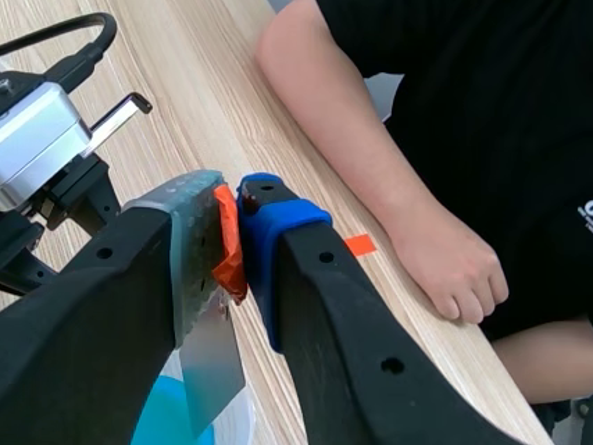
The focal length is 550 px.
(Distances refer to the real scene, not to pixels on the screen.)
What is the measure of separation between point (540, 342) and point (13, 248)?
589 mm

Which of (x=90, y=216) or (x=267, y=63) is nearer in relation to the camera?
(x=90, y=216)

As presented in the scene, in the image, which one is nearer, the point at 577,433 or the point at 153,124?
the point at 153,124

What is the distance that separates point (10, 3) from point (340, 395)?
0.598m

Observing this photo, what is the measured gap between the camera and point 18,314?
7.0 centimetres

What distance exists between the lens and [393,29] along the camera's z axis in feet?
1.858

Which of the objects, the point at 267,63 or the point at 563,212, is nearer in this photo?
the point at 563,212

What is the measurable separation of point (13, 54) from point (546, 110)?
51.4 cm

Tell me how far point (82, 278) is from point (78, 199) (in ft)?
0.649

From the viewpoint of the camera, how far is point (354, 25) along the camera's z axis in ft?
1.861

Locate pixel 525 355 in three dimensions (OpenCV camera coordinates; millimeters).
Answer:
(270, 156, 658)

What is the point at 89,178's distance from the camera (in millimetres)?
261

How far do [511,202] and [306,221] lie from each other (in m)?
0.528

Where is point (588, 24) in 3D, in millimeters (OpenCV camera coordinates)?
(268, -182, 489)

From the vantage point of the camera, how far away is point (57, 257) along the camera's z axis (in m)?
0.411

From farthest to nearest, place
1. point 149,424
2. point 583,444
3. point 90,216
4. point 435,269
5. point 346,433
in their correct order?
point 583,444 > point 435,269 > point 149,424 > point 90,216 > point 346,433

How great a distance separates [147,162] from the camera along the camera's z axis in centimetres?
49.0

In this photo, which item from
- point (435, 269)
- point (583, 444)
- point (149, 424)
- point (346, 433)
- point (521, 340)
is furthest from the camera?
point (583, 444)

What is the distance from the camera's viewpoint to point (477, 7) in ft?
1.768

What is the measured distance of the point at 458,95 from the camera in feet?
1.882

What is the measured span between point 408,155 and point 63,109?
504mm

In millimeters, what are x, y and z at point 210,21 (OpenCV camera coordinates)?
(-104, -242, 637)

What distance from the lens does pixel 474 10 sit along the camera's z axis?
0.540m
